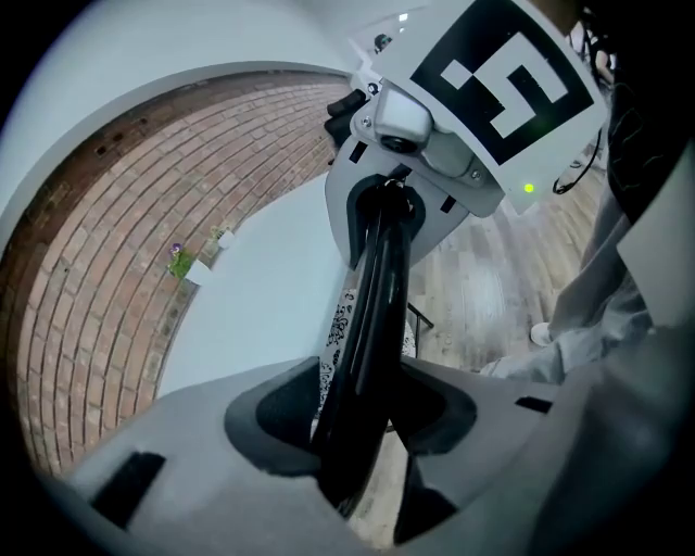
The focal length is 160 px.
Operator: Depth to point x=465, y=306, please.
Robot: Relative to the camera, point x=465, y=306 sits at a depth of 70.2 centimetres.
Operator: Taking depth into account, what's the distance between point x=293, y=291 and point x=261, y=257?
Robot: Going straight from point x=293, y=291 to point x=261, y=257 covers 15.1 centimetres.
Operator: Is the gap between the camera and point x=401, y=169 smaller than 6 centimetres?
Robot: Nope
